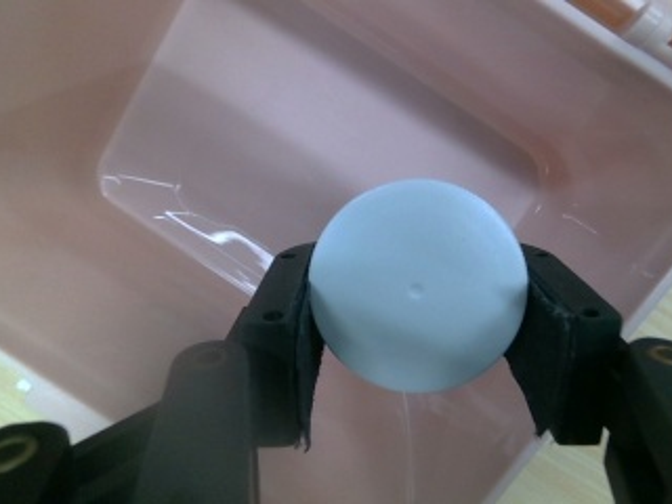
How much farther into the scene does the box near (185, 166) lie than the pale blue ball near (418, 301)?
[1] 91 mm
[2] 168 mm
[2]
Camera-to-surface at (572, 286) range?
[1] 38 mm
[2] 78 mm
[2]
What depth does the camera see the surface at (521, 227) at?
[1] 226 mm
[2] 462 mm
[1]
